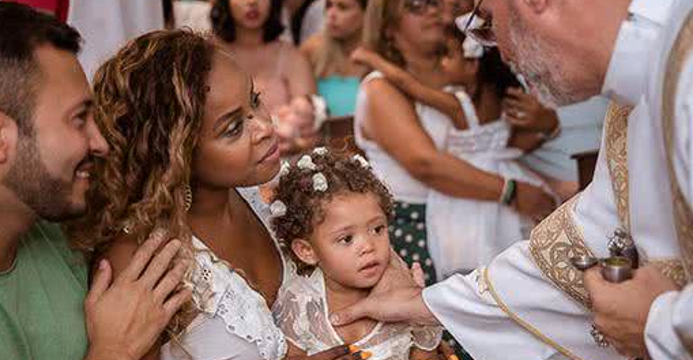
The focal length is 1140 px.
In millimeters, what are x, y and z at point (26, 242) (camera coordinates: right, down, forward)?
(-673, 130, 2393)

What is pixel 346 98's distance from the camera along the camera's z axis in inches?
253

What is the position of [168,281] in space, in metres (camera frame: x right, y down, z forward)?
(-0.37, 0.21, 2.37)

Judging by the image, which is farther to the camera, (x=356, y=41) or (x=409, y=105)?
(x=356, y=41)

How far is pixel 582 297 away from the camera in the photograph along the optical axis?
2586 mm

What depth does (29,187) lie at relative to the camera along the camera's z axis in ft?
7.20

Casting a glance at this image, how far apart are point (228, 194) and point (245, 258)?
0.54 ft

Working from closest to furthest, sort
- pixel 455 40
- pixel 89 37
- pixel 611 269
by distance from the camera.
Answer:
1. pixel 611 269
2. pixel 89 37
3. pixel 455 40

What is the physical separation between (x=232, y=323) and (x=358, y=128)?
2.34 m

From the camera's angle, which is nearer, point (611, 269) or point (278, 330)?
point (611, 269)

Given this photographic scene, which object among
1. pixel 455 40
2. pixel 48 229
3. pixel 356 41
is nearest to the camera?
pixel 48 229

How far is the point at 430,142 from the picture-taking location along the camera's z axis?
4.66m

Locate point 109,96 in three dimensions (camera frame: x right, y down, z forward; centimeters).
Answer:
(-53, -19, 257)

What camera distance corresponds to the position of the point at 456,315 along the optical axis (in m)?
2.77

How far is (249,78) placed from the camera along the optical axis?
2.72 m

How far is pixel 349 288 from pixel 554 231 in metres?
0.56

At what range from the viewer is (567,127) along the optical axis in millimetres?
5257

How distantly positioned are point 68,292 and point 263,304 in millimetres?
482

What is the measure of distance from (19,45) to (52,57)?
7cm

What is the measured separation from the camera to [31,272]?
231 centimetres

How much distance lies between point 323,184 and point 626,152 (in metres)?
0.80

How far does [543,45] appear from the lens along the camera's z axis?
2189mm

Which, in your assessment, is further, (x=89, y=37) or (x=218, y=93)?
(x=89, y=37)
